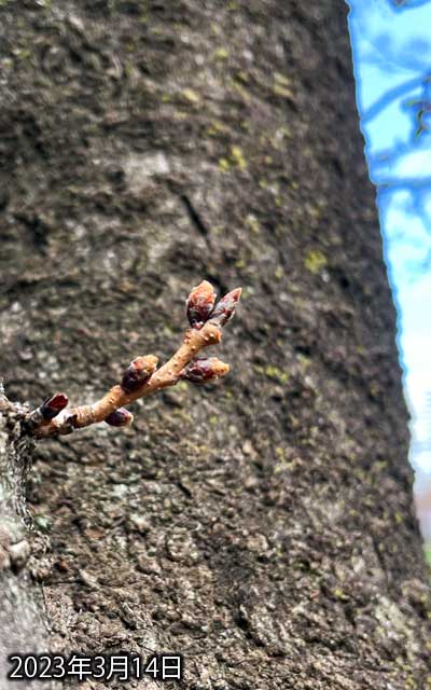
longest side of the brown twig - 0.04 meters
